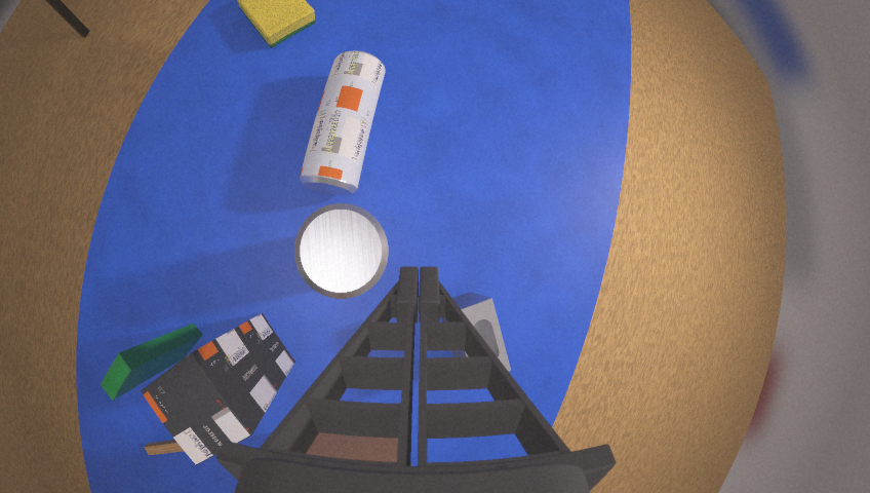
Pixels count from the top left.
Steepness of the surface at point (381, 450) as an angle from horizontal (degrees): 90
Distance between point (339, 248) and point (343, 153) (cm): 11.6
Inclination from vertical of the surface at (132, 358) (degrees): 0
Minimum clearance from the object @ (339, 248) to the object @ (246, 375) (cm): 7.8
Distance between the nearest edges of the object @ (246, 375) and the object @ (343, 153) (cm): 12.6
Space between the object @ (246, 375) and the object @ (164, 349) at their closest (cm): 2.4
